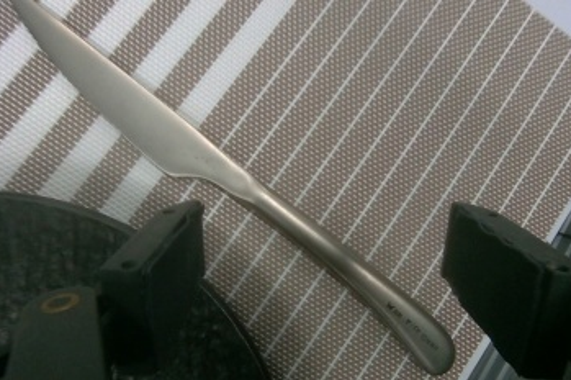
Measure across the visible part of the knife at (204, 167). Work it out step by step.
Actual size: about 22.2 cm
Endpoints: (26, 27), (450, 362)
Size in pixels = sqrt((450 - 26)^2 + (362 - 27)^2) = 540 px
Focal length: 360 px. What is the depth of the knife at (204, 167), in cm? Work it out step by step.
Distance from the camera = focal length * actual size / size in pixels = 360 * 22.2 / 540 = 14.8 cm
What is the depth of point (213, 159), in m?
0.15
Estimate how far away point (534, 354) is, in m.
0.07
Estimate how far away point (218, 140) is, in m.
0.15
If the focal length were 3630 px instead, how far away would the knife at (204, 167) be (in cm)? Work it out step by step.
Distance from the camera = focal length * actual size / size in pixels = 3630 * 22.2 / 540 = 149.2 cm
